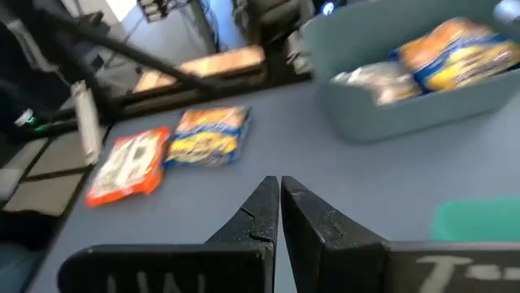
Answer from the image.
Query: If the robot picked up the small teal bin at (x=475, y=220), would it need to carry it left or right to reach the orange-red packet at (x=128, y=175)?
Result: left
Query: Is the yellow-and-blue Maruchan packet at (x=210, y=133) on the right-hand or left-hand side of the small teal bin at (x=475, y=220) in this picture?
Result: left
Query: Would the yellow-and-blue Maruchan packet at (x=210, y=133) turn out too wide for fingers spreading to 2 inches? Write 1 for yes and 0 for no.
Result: 1
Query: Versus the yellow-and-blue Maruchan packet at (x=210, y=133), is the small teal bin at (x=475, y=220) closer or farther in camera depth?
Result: closer
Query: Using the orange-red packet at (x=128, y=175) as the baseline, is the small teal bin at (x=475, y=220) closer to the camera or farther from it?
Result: closer
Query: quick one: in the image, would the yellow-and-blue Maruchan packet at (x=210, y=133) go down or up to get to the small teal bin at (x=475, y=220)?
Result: down
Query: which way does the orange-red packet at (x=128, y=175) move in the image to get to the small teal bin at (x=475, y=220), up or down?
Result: down
